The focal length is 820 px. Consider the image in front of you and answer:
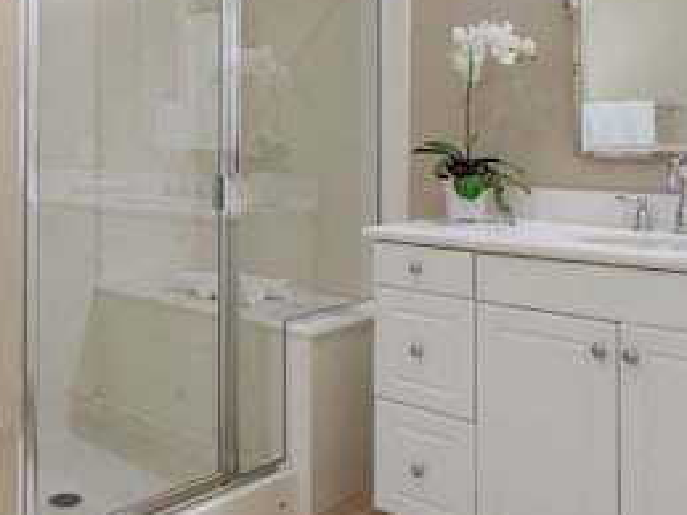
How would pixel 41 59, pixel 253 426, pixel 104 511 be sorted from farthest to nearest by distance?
pixel 253 426 > pixel 104 511 > pixel 41 59

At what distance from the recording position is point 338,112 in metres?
2.80

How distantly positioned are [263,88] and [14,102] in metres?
0.99

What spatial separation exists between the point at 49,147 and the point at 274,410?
3.69 feet

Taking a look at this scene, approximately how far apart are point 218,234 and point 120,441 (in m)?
0.65

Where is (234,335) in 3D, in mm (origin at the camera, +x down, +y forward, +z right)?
(232, 2514, -339)

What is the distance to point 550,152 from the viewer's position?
2578mm

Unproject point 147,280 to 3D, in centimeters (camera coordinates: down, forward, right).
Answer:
(7, 240, -59)

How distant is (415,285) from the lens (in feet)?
7.43

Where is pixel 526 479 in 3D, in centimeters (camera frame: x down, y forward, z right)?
(50, 215, 40)

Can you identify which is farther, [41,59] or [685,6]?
[685,6]

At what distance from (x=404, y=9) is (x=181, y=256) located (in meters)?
1.14

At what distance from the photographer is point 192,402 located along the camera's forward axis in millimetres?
2463

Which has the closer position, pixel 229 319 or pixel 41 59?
pixel 41 59

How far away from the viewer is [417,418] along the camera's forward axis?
2311 millimetres

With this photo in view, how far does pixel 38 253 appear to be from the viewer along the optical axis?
1.88 meters

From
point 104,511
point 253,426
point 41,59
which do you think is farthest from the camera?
point 253,426

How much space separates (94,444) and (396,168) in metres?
1.34

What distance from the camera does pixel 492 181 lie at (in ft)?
8.20

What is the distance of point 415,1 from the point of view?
278cm

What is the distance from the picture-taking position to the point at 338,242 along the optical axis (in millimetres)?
2866

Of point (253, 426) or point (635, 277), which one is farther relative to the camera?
point (253, 426)

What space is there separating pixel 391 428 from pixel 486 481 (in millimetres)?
279
